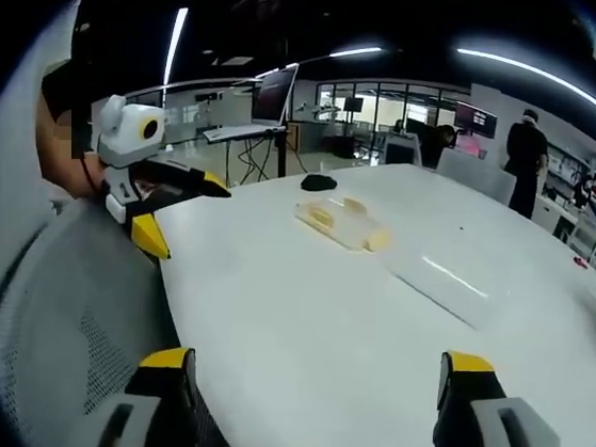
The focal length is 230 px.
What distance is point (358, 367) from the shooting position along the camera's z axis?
0.585ft

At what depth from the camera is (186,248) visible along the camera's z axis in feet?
1.167

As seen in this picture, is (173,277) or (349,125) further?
(349,125)

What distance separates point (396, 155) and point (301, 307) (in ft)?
11.963

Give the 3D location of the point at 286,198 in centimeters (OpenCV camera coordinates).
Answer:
(-2.9, -5.9, 54.2)

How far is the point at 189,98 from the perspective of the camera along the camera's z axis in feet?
14.380

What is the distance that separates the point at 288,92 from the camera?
68.7cm

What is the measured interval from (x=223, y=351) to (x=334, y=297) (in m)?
0.147

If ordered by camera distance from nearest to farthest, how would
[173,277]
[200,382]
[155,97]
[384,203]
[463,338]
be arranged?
[200,382], [463,338], [173,277], [384,203], [155,97]

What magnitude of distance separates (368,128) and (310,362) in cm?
525.4

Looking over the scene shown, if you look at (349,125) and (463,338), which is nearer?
(463,338)

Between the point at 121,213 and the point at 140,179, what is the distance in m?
0.084

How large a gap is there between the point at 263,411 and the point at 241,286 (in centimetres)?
16.5

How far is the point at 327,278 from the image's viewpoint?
295mm

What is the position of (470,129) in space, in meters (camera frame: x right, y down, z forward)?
(2.113, -1.251, 2.016)

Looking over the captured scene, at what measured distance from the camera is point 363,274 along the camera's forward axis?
302 millimetres

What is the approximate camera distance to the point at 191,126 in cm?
456.3

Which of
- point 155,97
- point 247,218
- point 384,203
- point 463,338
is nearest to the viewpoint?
point 463,338

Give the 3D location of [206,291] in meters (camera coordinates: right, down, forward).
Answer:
(-0.122, 0.087, 0.268)

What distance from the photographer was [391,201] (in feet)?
1.827

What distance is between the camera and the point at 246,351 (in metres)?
0.196

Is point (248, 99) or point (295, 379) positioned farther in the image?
point (248, 99)

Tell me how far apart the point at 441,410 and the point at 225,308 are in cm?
24.1
